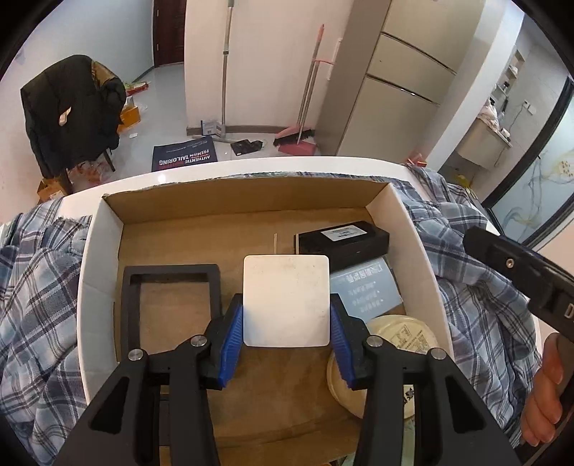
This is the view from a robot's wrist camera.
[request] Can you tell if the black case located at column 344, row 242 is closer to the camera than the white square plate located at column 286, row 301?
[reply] no
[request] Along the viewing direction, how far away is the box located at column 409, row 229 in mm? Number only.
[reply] 157
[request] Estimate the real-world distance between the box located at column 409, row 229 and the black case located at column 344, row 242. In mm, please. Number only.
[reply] 59
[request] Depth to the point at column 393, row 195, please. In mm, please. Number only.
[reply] 170
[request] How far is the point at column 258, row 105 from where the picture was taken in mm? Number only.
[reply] 1256
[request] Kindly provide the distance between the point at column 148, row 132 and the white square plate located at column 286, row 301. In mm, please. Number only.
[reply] 1880
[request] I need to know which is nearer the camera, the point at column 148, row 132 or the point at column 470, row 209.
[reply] point at column 470, row 209
